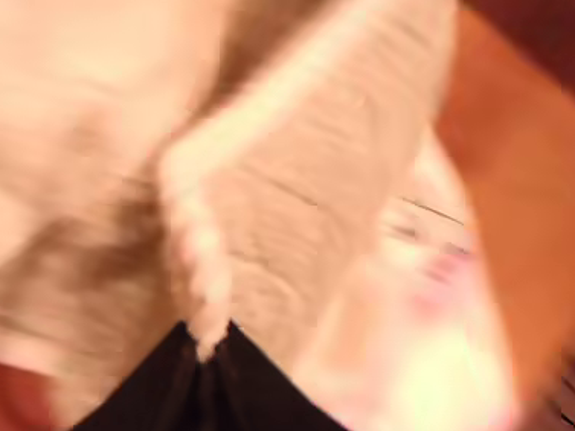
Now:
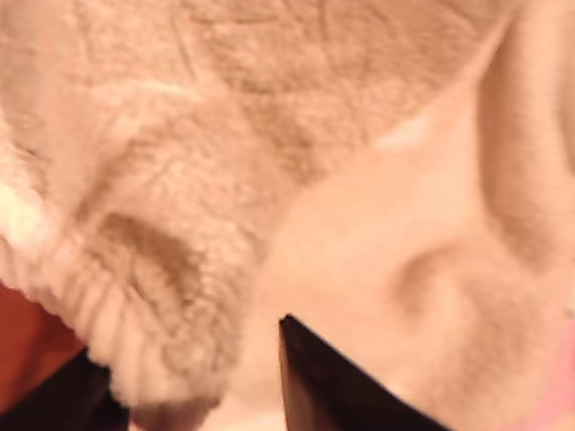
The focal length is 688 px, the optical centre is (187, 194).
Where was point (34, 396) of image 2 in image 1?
on the gripper
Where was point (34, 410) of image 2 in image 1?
on the gripper
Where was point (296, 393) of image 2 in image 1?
on the gripper
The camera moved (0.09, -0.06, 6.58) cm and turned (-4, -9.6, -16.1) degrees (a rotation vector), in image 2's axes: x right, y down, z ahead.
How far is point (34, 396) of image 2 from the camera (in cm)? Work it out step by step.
In image 1: it moves with the camera, so can't triangulate
Estimated depth ~ 10.0 cm
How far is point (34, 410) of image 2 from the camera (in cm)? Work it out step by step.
In image 1: it moves with the camera, so can't triangulate
Estimated depth ~ 9.5 cm
